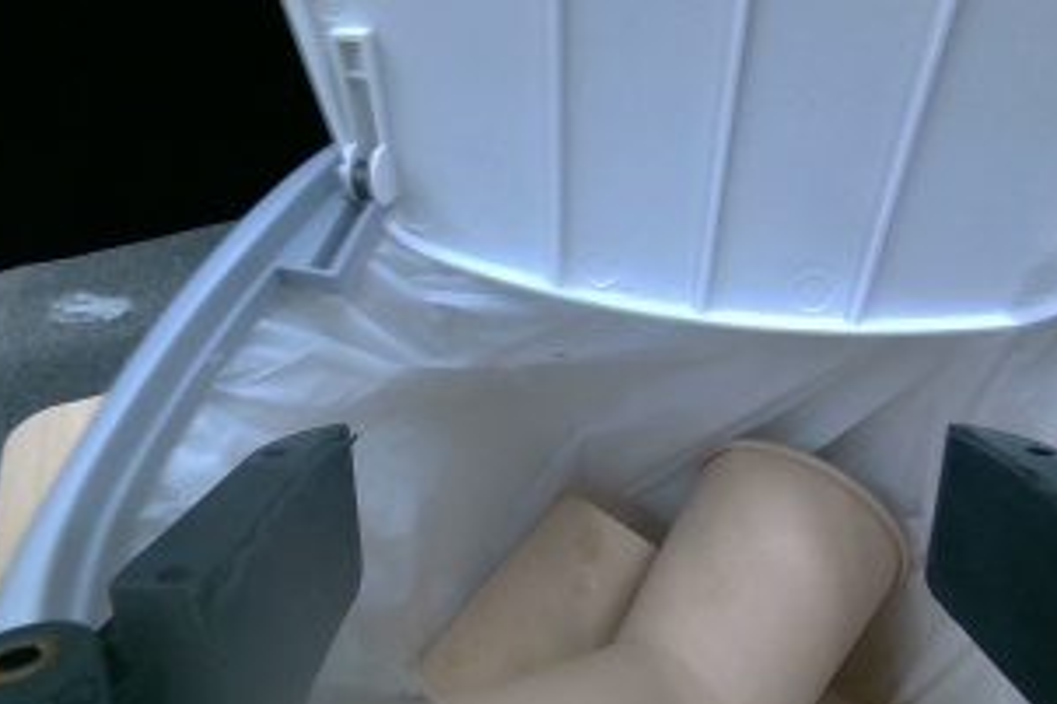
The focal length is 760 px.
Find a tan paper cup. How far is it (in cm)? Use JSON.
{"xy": [782, 565], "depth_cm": 21.7}
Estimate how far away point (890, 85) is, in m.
0.13
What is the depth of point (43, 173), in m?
1.14
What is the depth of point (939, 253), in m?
0.15
